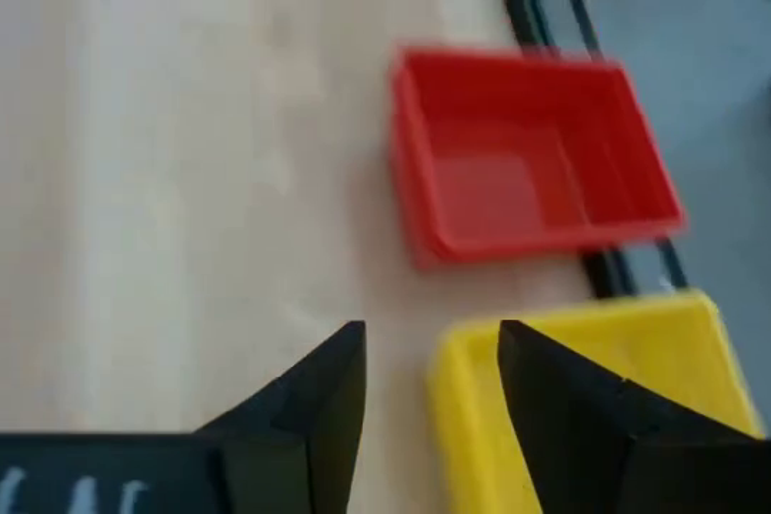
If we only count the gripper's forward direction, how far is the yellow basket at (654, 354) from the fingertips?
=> Approx. 0.134 meters
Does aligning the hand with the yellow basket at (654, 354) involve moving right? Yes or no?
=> Yes
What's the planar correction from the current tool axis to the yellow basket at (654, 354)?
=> Right 0.143 meters and down 0.087 meters
